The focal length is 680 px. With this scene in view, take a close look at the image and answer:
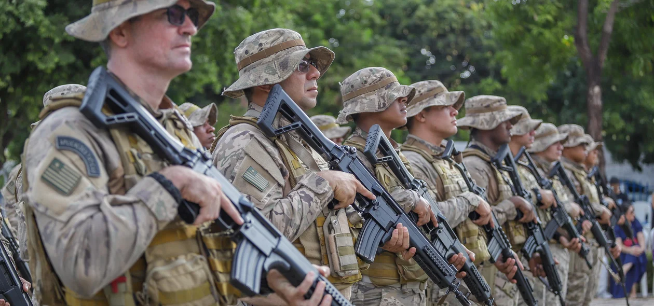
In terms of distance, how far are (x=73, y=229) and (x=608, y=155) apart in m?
26.5

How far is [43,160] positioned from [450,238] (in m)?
3.48

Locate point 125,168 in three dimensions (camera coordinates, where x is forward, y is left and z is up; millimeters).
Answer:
(2570, 762, -58)

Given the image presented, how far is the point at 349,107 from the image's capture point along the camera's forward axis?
534cm

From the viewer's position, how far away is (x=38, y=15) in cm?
1112

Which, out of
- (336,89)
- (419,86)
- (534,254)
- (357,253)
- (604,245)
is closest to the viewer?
(357,253)

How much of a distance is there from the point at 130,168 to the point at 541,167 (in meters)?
8.66

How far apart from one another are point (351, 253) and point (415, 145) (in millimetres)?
2324

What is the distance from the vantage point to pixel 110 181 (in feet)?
8.39

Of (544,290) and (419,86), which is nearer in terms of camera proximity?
(419,86)

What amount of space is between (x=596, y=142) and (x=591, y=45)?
3.40 m

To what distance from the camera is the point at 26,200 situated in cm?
240

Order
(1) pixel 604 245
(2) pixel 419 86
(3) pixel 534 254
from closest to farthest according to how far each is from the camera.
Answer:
(2) pixel 419 86 < (3) pixel 534 254 < (1) pixel 604 245

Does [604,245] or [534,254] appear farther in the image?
[604,245]

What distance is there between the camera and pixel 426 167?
19.2ft

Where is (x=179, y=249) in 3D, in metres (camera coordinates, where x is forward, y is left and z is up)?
(2.65, 0.57, -0.38)

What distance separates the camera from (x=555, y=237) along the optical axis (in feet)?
28.1

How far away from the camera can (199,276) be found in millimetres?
2637

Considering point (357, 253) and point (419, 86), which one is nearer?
point (357, 253)

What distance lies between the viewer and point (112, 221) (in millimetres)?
2342

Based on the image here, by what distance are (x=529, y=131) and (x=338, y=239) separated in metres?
5.37

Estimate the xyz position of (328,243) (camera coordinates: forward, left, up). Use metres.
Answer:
(3.78, -0.01, -0.50)

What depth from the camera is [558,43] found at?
16.4 metres
